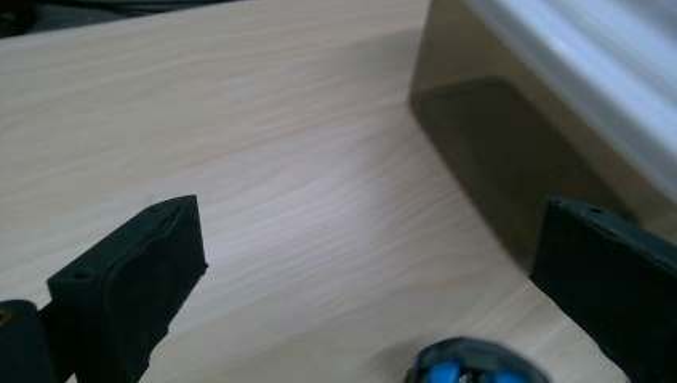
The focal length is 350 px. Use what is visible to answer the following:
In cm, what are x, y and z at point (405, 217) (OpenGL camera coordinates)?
(4.9, -1.9, -25.4)

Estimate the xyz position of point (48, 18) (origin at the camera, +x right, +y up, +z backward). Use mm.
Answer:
(-1065, 636, -1256)

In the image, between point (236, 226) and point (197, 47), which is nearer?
point (236, 226)

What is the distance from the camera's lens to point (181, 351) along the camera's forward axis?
7.50 inches

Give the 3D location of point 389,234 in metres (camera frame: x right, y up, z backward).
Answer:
(0.036, -0.030, -0.245)

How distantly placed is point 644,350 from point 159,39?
38.9 centimetres

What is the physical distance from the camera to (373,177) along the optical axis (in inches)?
10.62

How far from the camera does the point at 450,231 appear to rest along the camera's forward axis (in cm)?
25.2

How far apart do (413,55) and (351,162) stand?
16.5 cm

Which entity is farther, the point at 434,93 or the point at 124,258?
the point at 434,93

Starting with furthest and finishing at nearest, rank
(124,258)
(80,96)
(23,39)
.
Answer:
(23,39)
(80,96)
(124,258)

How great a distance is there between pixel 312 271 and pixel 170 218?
157mm

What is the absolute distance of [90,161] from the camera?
0.246 m

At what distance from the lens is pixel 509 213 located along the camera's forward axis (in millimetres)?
267

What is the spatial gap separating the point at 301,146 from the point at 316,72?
92 millimetres

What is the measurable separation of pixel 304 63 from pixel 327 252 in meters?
0.195

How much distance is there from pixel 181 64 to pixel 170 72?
14mm

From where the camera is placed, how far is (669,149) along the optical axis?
151mm

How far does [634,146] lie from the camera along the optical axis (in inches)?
6.42

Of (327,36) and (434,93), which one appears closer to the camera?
(434,93)

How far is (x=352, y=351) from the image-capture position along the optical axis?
7.93 inches

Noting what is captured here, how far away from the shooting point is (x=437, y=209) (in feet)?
0.859

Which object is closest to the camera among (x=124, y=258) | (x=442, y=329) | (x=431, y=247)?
(x=124, y=258)
